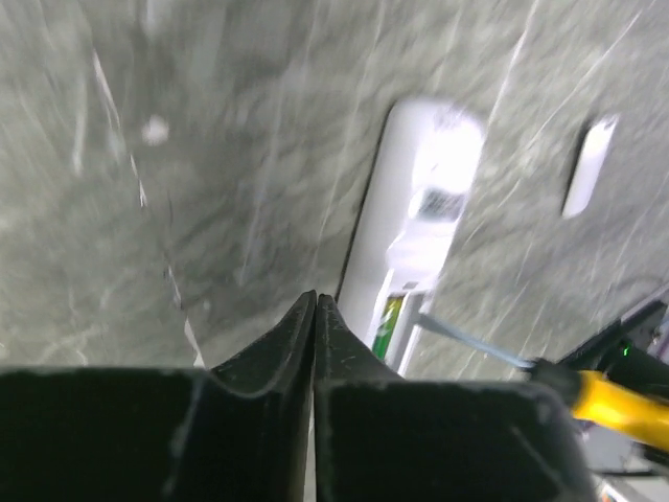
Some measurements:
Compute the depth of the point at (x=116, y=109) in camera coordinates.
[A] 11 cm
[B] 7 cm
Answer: [A] 11 cm
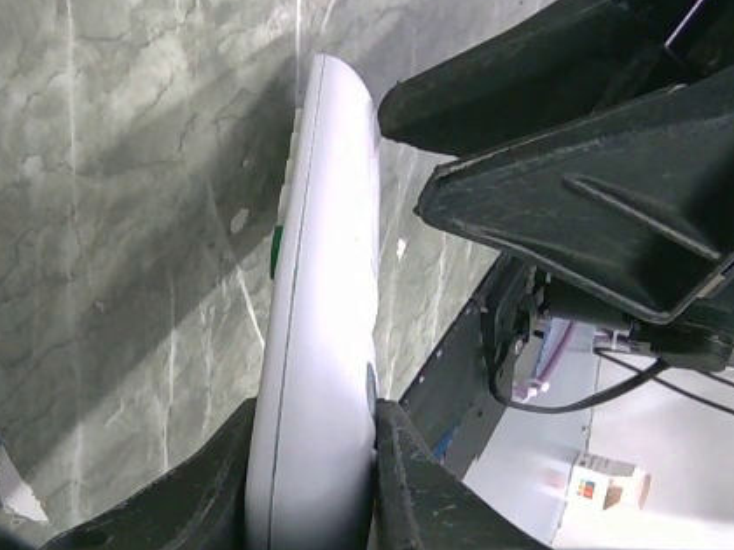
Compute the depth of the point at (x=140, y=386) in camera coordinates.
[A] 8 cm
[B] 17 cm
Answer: [B] 17 cm
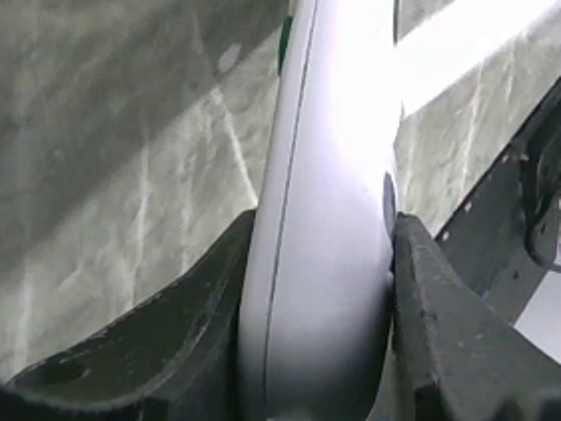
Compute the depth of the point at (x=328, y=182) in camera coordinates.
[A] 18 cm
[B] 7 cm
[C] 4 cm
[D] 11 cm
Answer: [D] 11 cm
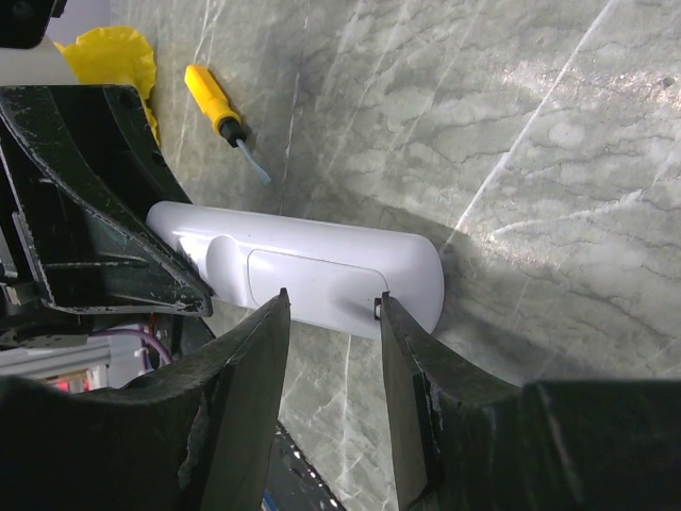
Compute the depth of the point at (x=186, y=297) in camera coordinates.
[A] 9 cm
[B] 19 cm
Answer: [B] 19 cm
